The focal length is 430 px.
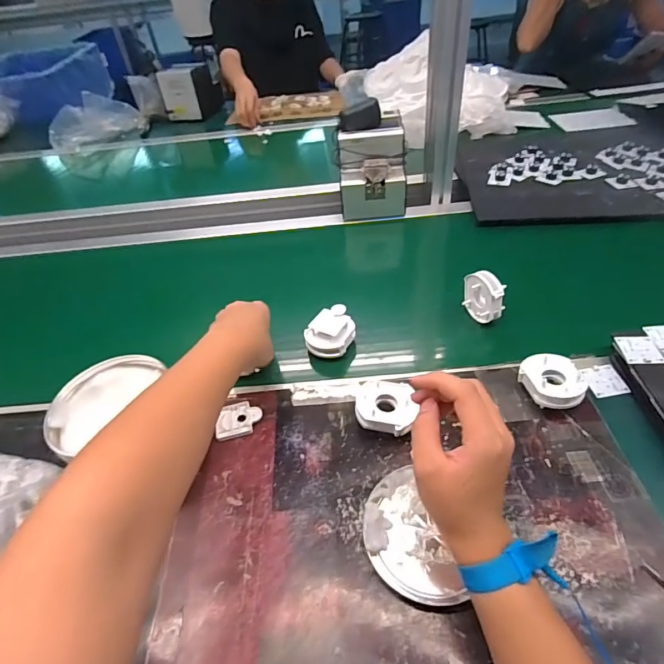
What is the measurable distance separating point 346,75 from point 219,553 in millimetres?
1474

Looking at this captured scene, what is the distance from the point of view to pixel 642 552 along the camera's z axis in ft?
1.270

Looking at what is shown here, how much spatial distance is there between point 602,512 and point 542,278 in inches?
25.40

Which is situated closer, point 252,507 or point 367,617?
point 367,617

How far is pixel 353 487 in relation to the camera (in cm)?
46.0

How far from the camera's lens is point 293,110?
4.524 feet

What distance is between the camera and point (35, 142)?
166.8 centimetres

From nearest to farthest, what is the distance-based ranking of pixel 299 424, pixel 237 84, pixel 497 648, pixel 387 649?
pixel 497 648 < pixel 387 649 < pixel 299 424 < pixel 237 84

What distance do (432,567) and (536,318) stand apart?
2.413 ft

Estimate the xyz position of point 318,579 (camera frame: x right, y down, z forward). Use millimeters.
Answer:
(-13, 230, 401)

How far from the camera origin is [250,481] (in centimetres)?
47.6

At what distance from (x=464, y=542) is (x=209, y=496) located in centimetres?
27.2

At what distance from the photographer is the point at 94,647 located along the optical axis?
20.1 cm

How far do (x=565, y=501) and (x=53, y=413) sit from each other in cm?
52.9

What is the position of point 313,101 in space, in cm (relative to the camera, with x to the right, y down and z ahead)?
(-5.8, -73.9, 138.8)

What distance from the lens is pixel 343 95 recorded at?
1.343 metres

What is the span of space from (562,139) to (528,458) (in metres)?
0.879

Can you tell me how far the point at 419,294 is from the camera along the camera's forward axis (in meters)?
1.055

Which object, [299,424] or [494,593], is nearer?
[494,593]

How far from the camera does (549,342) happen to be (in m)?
0.985

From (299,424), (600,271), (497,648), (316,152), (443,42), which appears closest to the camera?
(497,648)

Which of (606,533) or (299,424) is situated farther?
(299,424)

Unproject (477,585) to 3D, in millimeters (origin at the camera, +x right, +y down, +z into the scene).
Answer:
(109, 190, 323)
